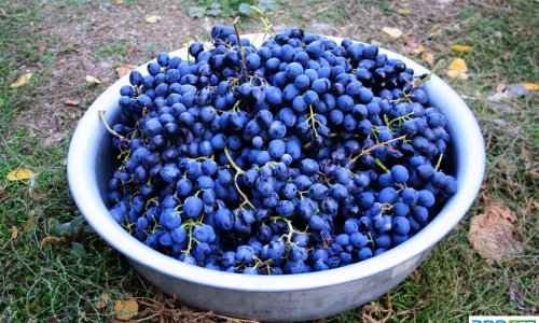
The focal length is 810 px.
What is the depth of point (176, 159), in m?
0.756
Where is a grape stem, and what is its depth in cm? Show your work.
Position in the image: (240, 48)
Edge pixels: (235, 18), (246, 81)
Span in the image = √((246 − 235)² + (81 − 18)²) = 64 px
True span ≈ 5.9 cm
Depth = focal length × true span / span in the image = 810 × 5.9 / 64 = 74.7 cm
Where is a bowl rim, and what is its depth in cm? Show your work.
Position in the image: (277, 282)
Edge pixels: (77, 205), (478, 192)
Span in the image = √((478 − 77)² + (205 − 192)²) = 401 px
True span ≈ 36.6 cm
Depth = focal length × true span / span in the image = 810 × 36.6 / 401 = 73.9 cm
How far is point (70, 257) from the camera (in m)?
0.897
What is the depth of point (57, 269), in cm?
88.9
